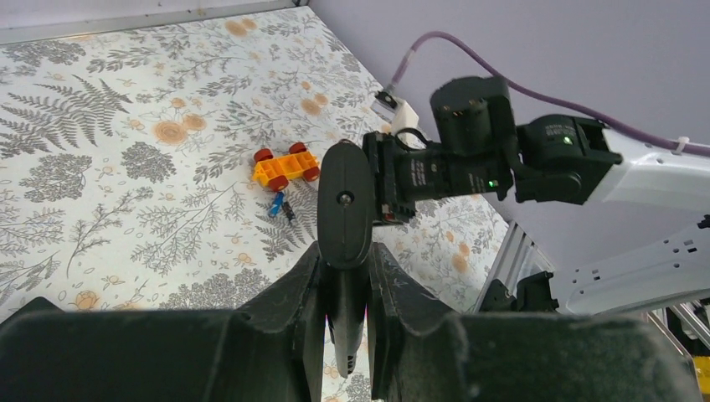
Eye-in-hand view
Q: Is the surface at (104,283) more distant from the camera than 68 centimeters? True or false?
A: false
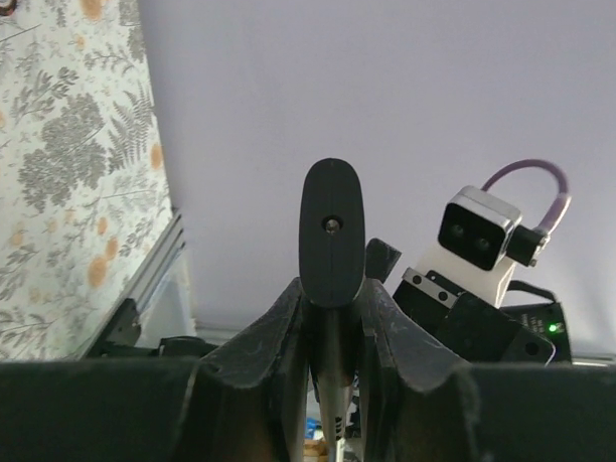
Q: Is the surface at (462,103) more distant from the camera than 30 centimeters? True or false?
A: true
